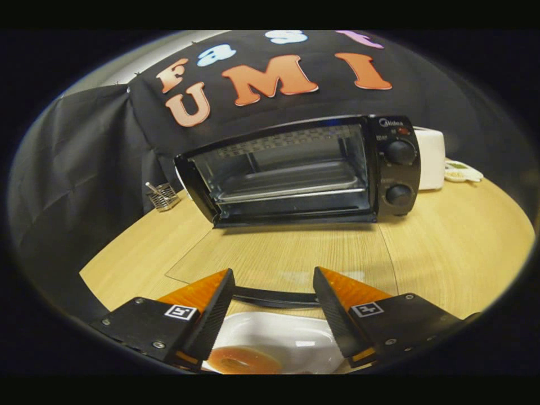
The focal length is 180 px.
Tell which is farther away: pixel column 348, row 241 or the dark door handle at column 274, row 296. pixel column 348, row 241
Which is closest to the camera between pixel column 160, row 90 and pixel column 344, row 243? pixel column 344, row 243
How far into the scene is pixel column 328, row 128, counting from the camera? approx. 21.1 cm
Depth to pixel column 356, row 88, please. approx. 50.7 cm
